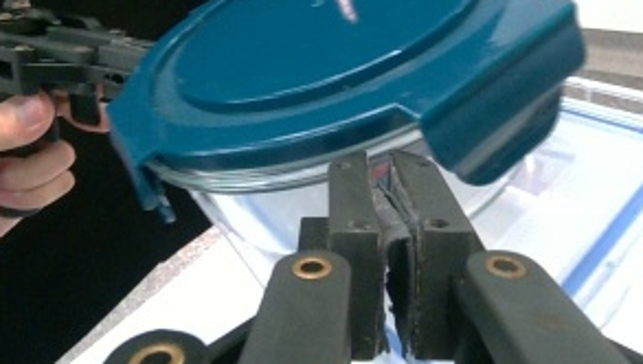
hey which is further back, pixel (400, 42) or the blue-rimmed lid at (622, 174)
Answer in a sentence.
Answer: The blue-rimmed lid at (622, 174) is the farther one.
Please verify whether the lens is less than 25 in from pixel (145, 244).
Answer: No.
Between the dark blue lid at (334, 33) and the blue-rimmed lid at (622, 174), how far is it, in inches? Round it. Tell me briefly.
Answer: Around 4 in, point to point.
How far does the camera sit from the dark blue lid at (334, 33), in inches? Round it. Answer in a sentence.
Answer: It's 5 in away.
